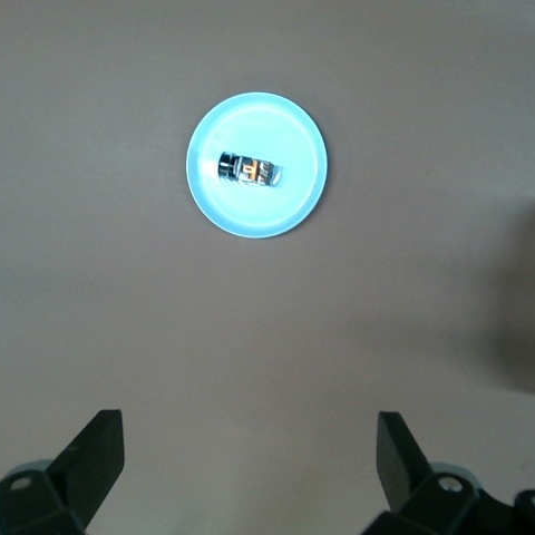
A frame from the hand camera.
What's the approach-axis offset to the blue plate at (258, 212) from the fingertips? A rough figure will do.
43 centimeters more.
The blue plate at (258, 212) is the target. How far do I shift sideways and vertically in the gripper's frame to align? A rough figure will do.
It's 2 centimeters left and 11 centimeters up.
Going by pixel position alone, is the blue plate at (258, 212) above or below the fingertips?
The blue plate at (258, 212) appears above the fingertips in the image.
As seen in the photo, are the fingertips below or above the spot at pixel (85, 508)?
In the photo, the fingertips are above the spot at pixel (85, 508).
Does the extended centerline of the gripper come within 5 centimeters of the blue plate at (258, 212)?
Nope
